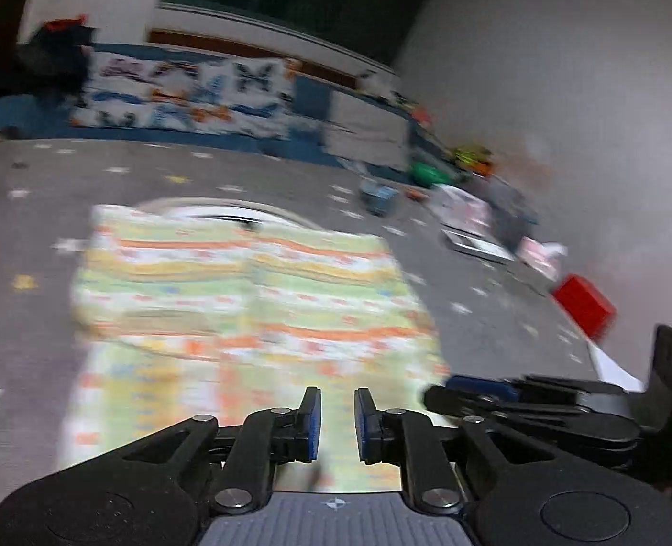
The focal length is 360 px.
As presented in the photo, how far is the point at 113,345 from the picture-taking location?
7.95 inches

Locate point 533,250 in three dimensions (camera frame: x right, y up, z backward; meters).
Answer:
(0.388, 0.052, -0.627)

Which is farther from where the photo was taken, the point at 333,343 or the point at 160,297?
the point at 333,343

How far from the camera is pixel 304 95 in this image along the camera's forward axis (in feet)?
6.399

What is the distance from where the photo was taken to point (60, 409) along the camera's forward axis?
0.156 m

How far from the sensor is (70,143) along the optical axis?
0.410 meters

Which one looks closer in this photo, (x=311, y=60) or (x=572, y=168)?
(x=572, y=168)

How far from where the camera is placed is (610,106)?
142.0 cm

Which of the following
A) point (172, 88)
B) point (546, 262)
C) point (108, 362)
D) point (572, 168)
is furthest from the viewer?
point (572, 168)

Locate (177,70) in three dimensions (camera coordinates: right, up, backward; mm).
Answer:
(-791, 1043, -1465)

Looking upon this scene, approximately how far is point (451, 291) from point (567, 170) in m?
1.831

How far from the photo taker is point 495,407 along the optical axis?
0.606ft

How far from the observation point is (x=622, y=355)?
1389mm

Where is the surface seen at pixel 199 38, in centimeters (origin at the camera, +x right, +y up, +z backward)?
(-83.8, 149.5, -175.6)

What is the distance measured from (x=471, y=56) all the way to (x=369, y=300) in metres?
2.681

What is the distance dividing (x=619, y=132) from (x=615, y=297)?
0.929 metres

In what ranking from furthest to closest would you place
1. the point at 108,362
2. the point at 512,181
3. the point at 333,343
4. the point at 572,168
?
1. the point at 512,181
2. the point at 572,168
3. the point at 333,343
4. the point at 108,362

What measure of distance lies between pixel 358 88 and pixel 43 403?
99.90 inches

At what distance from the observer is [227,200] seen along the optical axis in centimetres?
43.0

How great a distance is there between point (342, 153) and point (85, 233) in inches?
76.06

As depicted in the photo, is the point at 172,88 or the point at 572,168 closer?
the point at 172,88

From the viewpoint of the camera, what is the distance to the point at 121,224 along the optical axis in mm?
308

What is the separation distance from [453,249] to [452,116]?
87.54 inches
